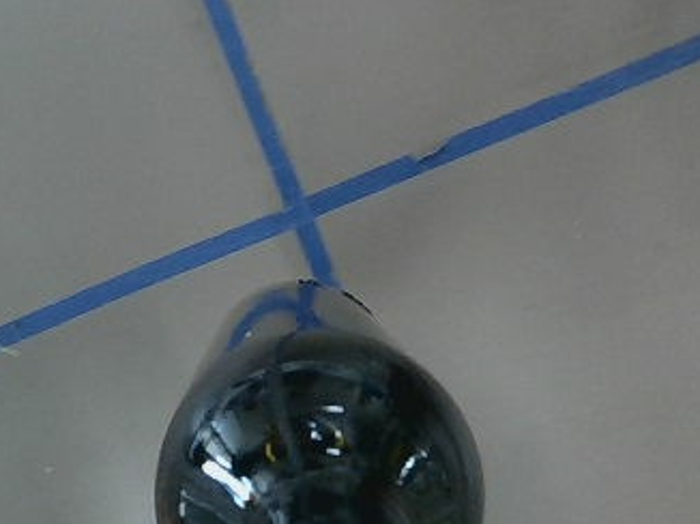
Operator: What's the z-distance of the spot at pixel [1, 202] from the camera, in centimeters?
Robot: 44.3
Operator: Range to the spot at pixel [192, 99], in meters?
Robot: 0.440
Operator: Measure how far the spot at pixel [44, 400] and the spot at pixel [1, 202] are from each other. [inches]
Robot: 3.6
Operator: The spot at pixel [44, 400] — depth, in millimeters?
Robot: 447
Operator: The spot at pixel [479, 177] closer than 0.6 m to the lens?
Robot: Yep
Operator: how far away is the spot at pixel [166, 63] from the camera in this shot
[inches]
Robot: 17.3
